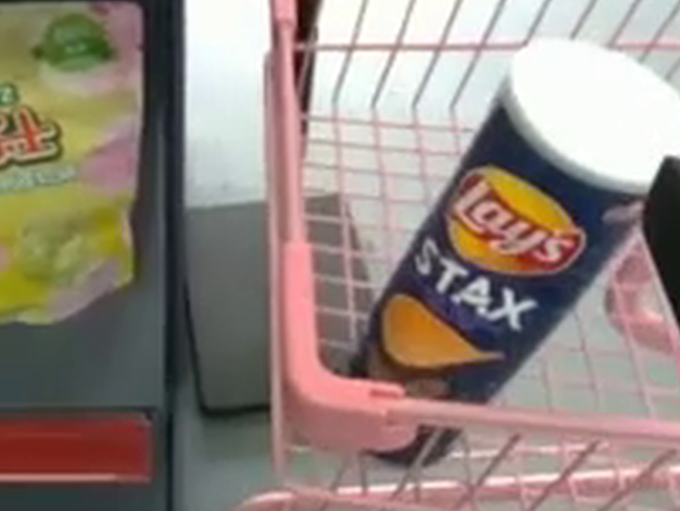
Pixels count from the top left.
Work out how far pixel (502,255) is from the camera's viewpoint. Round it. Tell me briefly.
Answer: Around 42 cm.
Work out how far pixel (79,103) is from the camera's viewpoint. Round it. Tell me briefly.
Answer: Around 58 cm.
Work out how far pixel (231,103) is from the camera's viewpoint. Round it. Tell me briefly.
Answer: Around 157 cm.
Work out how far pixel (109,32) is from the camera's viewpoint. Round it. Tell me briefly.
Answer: Around 58 cm.
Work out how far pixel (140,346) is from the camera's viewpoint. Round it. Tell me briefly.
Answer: Around 67 cm.
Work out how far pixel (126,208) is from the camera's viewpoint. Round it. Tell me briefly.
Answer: Around 65 cm.
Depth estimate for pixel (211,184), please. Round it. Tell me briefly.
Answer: I'd estimate 147 cm.
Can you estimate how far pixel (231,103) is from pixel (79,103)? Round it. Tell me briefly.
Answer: About 101 cm.
